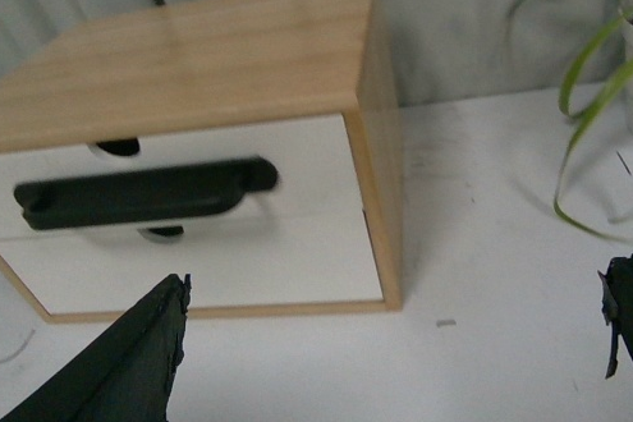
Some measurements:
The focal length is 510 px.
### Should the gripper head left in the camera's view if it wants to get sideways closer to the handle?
yes

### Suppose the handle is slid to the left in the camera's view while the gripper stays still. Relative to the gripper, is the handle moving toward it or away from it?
away from it

